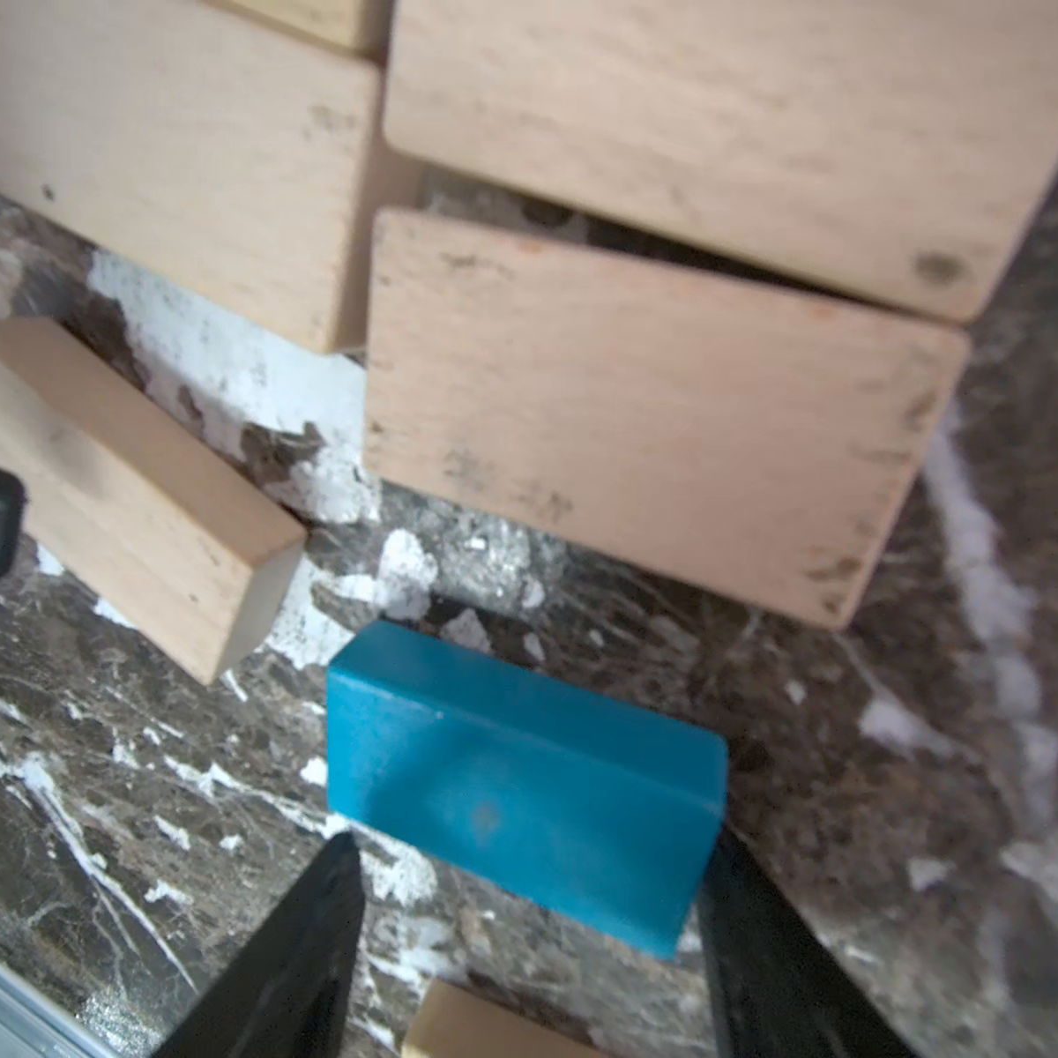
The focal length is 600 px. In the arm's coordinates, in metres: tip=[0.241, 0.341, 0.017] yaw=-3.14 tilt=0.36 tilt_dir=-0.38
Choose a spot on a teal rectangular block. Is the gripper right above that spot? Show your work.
Teal rectangular block: pixel (553, 787)
Spot straight below the gripper: (530, 869)
Offset right in the image: about 0.005 m
Offset up in the image: about 0.019 m
Image right, in the arm's axes = (cos(yaw), sin(yaw)) = (cos(-3.14), sin(-3.14)) = (-1.000, -0.002)
Image up, in the arm's axes = (-sin(yaw), cos(yaw)) = (0.002, -1.000)
Move = offset right * image right + offset up * image up = 0.005 * (-1.000, -0.002) + 0.019 * (0.002, -1.000) = (-0.005, -0.019) m
Target = tip + move = (0.241, 0.341) + (-0.005, -0.019) = (0.236, 0.322) m
Length of the move = sqrt((-0.005)^2 + (-0.019)^2) = 0.01965 m
Lined up (within 0.02 m)? 0.01965 < 0.02, so yes
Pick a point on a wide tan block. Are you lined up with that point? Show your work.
Wide tan block: pixel (147, 516)
Spot straight below the gripper: (530, 869)
Offset right in the image: about -0.062 m
Offset up in the image: about 0.050 m
Image right, in the arm's axes = (cos(yaw), sin(yaw)) = (cos(-3.14), sin(-3.14)) = (-1.000, -0.002)
Image up, in the arm's axes = (-sin(yaw), cos(yaw)) = (0.002, -1.000)
Move = offset right * image right + offset up * image up = -0.062 * (-1.000, -0.002) + 0.050 * (0.002, -1.000) = (0.062, -0.050) m
Target = tip + move = (0.241, 0.341) + (0.062, -0.050) = (0.303, 0.291) m
Length of the move = sqrt(0.062^2 + (-0.050)^2) = 0.080 m
Lined up (within 0.02 m)? 0.080 >= 0.02, so no
